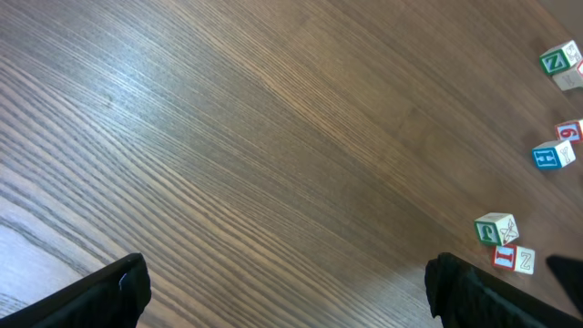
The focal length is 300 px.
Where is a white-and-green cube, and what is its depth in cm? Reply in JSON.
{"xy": [561, 57], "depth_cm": 41.4}
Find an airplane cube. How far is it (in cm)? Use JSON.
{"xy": [496, 229], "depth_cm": 34.3}
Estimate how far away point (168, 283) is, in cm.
26.6
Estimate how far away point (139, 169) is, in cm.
26.8
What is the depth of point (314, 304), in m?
0.30
